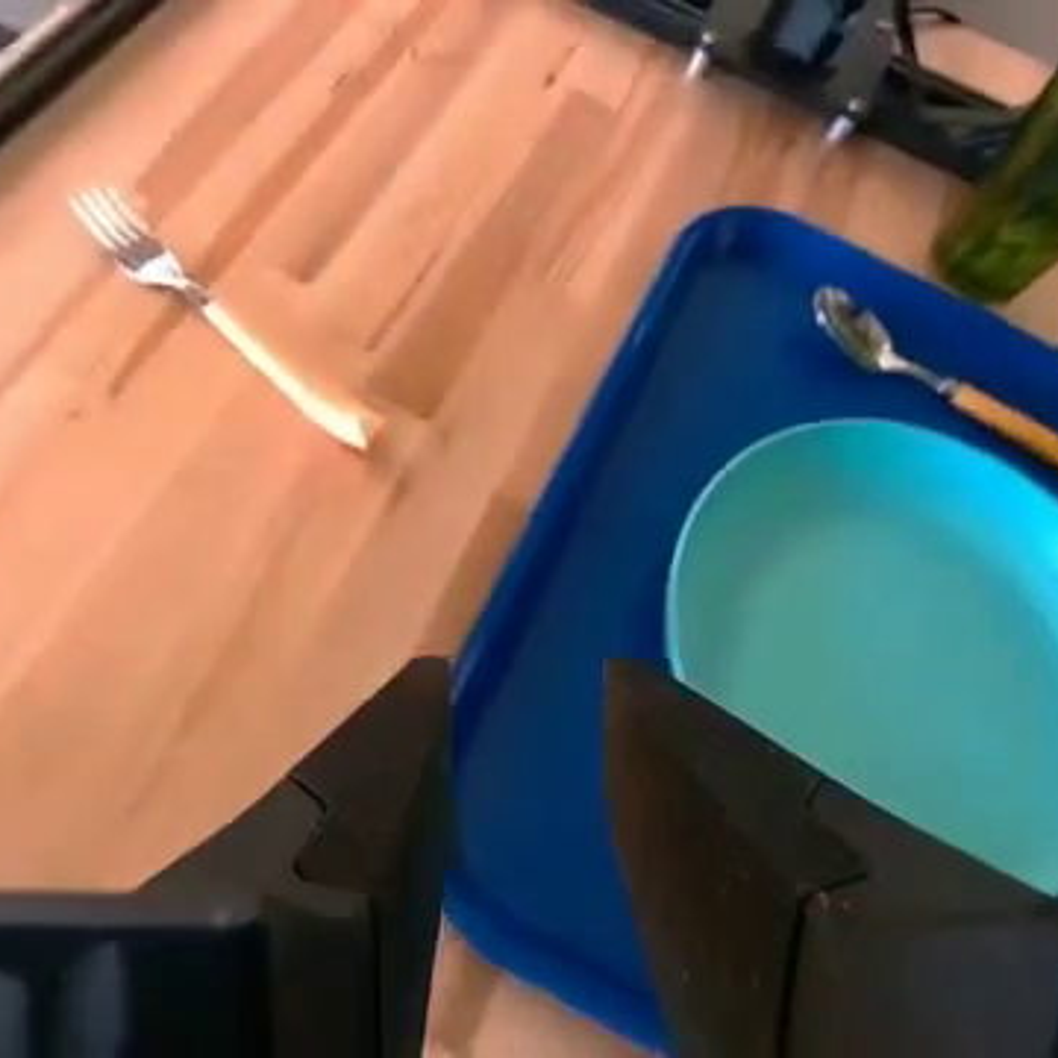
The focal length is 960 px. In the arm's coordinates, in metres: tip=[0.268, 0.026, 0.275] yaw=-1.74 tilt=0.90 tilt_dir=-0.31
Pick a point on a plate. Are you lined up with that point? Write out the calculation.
Plate: at (909, 618)
Going straight down, the gripper lands at: (346, 977)
Gap right in the image ≈ 0.271 m
Gap up in the image ≈ 0.167 m
Image right, in the arm's axes = (cos(yaw), sin(yaw)) = (cos(-1.74), sin(-1.74)) = (-0.168, -0.986)
Image up, in the arm's axes = (-sin(yaw), cos(yaw)) = (0.986, -0.168)
Move = gap right * image right + gap up * image up = 0.271 * (-0.168, -0.986) + 0.167 * (0.986, -0.168) = (0.119, -0.295) m
Target = tip + move = (0.268, 0.026) + (0.119, -0.295) = (0.387, -0.269) m
Length of the move = sqrt(0.119^2 + (-0.295)^2) = 0.318 m
Lined up (within 0.02 m)? 0.318 >= 0.02, so no
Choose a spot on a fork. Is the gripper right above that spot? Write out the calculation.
Fork: at (342, 415)
Going straight down, the gripper lands at: (346, 977)
Gap right in the image ≈ -0.017 m
Gap up in the image ≈ 0.248 m
Image right, in the arm's axes = (cos(yaw), sin(yaw)) = (cos(-1.74), sin(-1.74)) = (-0.168, -0.986)
Image up, in the arm's axes = (-sin(yaw), cos(yaw)) = (0.986, -0.168)
Move = gap right * image right + gap up * image up = -0.017 * (-0.168, -0.986) + 0.248 * (0.986, -0.168) = (0.247, -0.025) m
Target = tip + move = (0.268, 0.026) + (0.247, -0.025) = (0.515, 0.001) m
Length of the move = sqrt(0.247^2 + (-0.025)^2) = 0.248 m
Lined up (within 0.02 m)? 0.248 >= 0.02, so no
